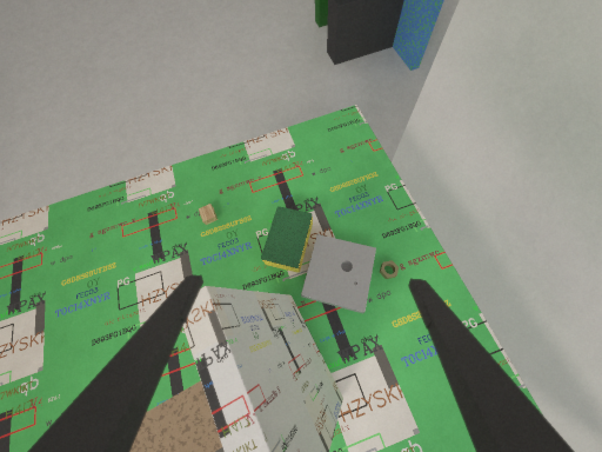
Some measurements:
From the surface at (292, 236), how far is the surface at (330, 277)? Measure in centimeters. 9.0
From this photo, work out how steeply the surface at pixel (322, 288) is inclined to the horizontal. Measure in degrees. 0
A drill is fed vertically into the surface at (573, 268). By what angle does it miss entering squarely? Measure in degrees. 90
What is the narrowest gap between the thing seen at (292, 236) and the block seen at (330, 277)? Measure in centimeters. 1.4
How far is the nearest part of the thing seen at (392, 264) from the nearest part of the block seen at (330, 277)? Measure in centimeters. 1.4
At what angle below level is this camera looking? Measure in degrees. 67
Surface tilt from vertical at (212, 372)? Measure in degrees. 78
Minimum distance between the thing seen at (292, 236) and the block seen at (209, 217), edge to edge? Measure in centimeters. 11.2
